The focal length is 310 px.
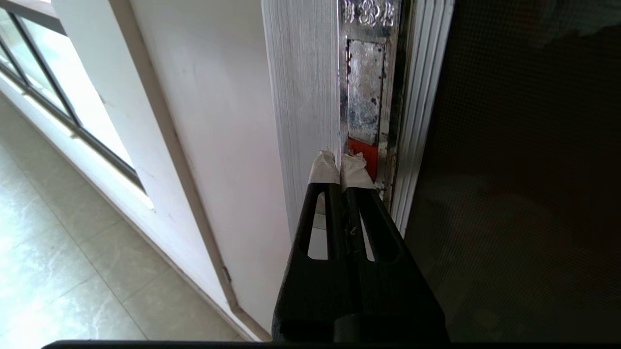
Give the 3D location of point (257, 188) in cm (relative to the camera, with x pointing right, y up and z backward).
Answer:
(-11.5, -2.7, -66.5)

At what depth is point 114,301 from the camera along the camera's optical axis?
5.308ft

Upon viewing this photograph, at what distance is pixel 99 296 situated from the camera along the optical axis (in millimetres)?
1640

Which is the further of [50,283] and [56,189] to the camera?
[56,189]

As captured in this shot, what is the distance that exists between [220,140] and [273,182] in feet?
0.536

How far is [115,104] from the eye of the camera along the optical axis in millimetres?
919

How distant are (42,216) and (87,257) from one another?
597mm

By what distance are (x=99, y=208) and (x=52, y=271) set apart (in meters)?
0.495

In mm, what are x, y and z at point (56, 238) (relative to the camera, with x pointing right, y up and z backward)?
(-1594, -392, -1935)

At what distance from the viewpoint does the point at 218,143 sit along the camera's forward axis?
0.681 metres

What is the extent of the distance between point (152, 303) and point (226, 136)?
1.370m

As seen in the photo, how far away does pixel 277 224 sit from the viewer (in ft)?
2.243

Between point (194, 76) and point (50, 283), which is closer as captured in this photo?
point (194, 76)

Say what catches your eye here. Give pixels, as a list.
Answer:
- small red latch (367,152)

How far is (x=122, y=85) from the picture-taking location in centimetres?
80.5

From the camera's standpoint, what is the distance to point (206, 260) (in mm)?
1174

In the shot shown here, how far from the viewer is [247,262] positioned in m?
0.954

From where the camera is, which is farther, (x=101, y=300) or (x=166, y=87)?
(x=101, y=300)
